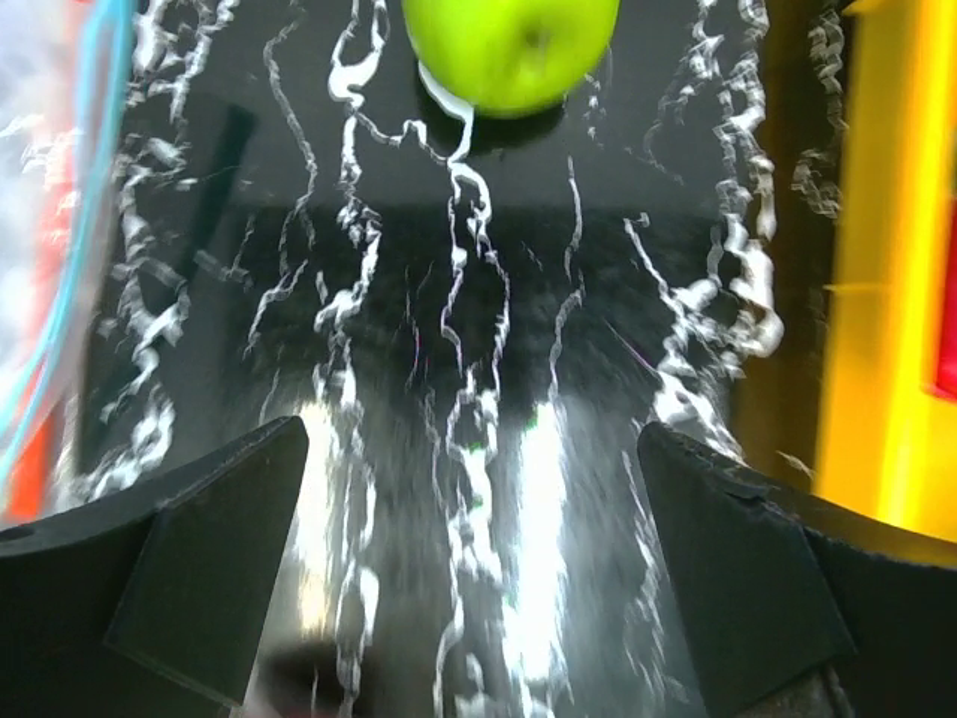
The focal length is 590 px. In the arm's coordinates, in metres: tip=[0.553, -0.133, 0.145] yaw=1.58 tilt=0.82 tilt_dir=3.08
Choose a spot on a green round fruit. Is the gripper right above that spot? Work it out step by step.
Green round fruit: pixel (510, 56)
Spot straight below the gripper: (454, 394)
Offset right in the picture: about 0.016 m
Offset up in the picture: about 0.123 m
Picture right, in the arm's axes = (cos(yaw), sin(yaw)) = (cos(1.58), sin(1.58)) = (-0.009, 1.000)
Picture up, in the arm's axes = (-sin(yaw), cos(yaw)) = (-1.000, -0.009)
Move = offset right * picture right + offset up * picture up = 0.016 * (-0.009, 1.000) + 0.123 * (-1.000, -0.009) = (-0.123, 0.015) m
New position = tip + move = (0.553, -0.133) + (-0.123, 0.015) = (0.430, -0.118) m
Length of the move = sqrt((-0.123)^2 + 0.015^2) = 0.124 m
Lined up (within 0.02 m)? 0.124 >= 0.02, so no
